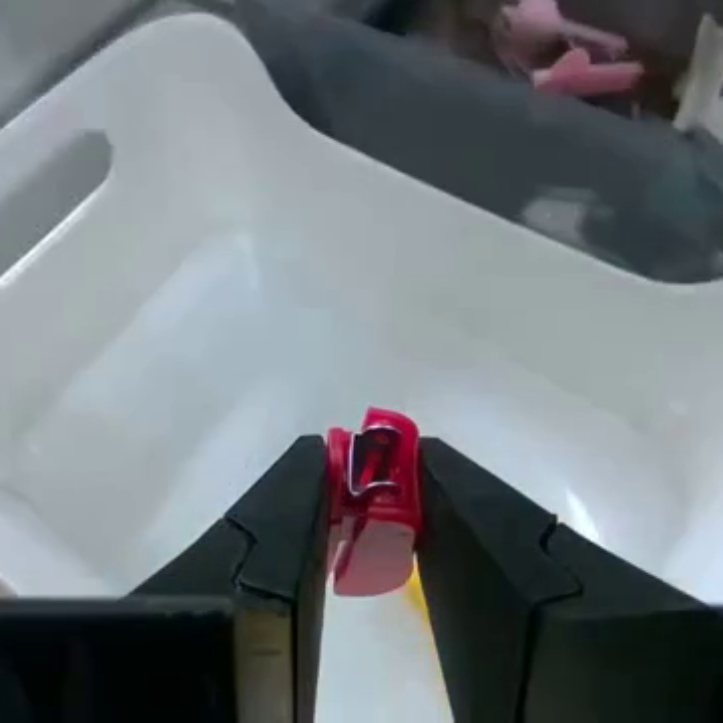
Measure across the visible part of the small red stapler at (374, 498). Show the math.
Actual size ≈ 3.0 cm
Edge pixels: (372, 408), (377, 595)
Size in pixels = √((377 − 372)² + (595 − 408)²) = 187 px
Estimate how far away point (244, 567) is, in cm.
6.5
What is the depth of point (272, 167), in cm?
21.0
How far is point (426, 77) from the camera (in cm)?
16.6
